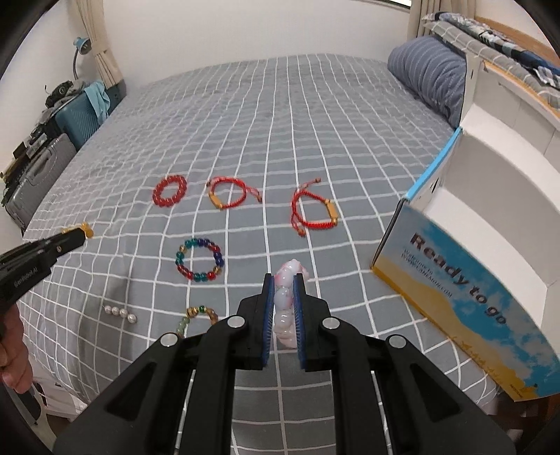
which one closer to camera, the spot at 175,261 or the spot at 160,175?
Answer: the spot at 175,261
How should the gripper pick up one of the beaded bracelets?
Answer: It should pinch the beaded band gently and lift slowly, so the strand isn't stretched or snapped.
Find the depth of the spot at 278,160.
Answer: 361 mm
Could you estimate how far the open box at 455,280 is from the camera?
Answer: 133 mm
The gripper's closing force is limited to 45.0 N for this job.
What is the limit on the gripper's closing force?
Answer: The closing force is limited to 45.0 N.
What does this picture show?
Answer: A black robotic gripper reaches over a bed with a grey patterned cover, where several beaded bracelets are laid out near an open box.
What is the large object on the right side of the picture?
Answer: It is an open box with a white interior and a blue and tan patterned outside.
